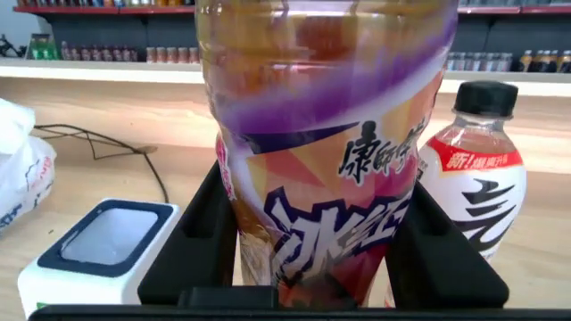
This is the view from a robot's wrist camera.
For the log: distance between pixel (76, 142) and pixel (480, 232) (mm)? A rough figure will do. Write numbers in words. seven hundred sixty-four millimetres
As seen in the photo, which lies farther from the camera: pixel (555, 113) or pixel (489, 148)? pixel (555, 113)
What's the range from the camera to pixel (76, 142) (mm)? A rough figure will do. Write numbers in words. six hundred fifty-two millimetres
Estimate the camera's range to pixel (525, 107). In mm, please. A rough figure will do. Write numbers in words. four hundred forty-four millimetres
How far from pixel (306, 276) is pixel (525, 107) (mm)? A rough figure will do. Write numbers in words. five hundred twenty-five millimetres
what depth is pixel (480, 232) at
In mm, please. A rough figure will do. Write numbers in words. one hundred sixty-nine millimetres
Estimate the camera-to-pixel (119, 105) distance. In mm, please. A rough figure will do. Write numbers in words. six hundred thirty-three millimetres
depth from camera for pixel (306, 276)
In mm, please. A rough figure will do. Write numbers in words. eighty-seven millimetres
